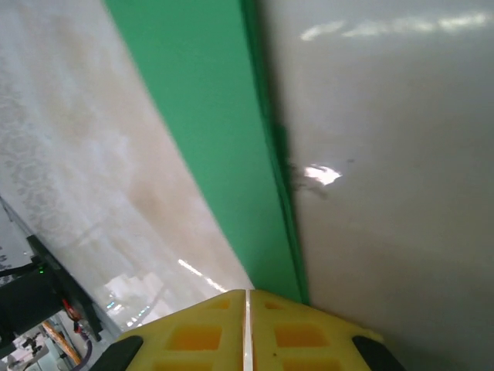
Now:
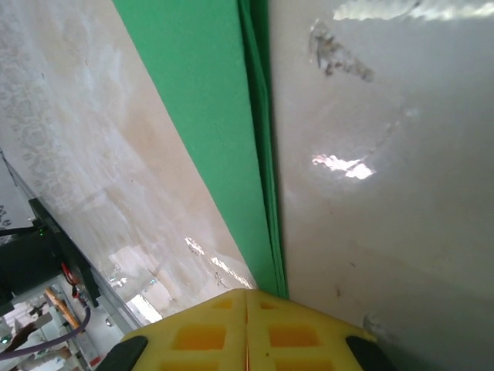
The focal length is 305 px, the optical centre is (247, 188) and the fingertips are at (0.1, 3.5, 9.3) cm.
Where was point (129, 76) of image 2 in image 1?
[136, 155]
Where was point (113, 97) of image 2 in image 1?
[118, 168]
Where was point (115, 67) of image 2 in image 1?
[121, 147]
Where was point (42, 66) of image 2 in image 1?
[48, 130]
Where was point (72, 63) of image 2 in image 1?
[80, 136]
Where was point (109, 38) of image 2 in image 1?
[117, 125]
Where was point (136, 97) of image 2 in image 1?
[141, 172]
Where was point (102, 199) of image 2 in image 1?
[100, 232]
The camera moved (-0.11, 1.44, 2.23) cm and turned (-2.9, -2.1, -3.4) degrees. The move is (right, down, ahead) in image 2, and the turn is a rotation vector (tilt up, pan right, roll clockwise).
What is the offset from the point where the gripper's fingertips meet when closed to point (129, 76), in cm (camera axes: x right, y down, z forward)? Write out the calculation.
Match in image 1: (136, 155)
Lens distortion: small
Without the rotation = (136, 155) rotated by (2.9, 2.1, 3.4) degrees = (150, 134)
Disparity in y = 134 - 76 = 58 px
Pixels from centre = 134 - 188 = -54 px
Depth = (focal length × move down - pixels from centre × move ahead) / disparity = (305 × 1.44 - (-54) × 2.23) / 58 = (439.2 - (-120.42)) / 58 = 559.62 / 58 = 9.6 cm
Right of the camera = (x - centre x) × depth / focal length = (129 - 247) × 9.6 / 305 = -3.7 cm
Down from the camera = (y - centre y) × depth / focal length = (76 - 188) × 9.6 / 305 = -3.5 cm
Offset = (right, down, depth) - fingertips = (-3.7, -3.5, 9.6) - (0.1, 3.5, 9.3) = (-3.8, -7.0, 0.3) cm
Between the fingers? no
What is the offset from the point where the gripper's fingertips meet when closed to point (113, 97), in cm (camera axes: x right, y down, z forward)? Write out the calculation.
Match in image 1: (118, 168)
Lens distortion: small
Without the rotation = (118, 168) rotated by (2.9, 2.1, 3.4) degrees = (132, 146)
Disparity in y = 146 - 97 = 49 px
Pixels from centre = 146 - 188 = -42 px
Depth = (focal length × move down - pixels from centre × move ahead) / disparity = (305 × 1.44 - (-42) × 2.23) / 49 = (439.2 - (-93.66)) / 49 = 532.86 / 49 = 10.9 cm
Right of the camera = (x - centre x) × depth / focal length = (113 - 247) × 10.9 / 305 = -4.8 cm
Down from the camera = (y - centre y) × depth / focal length = (97 - 188) × 10.9 / 305 = -3.3 cm
Offset = (right, down, depth) - fingertips = (-4.8, -3.3, 10.9) - (0.1, 3.5, 9.3) = (-4.9, -6.8, 1.6) cm
Between the fingers? no
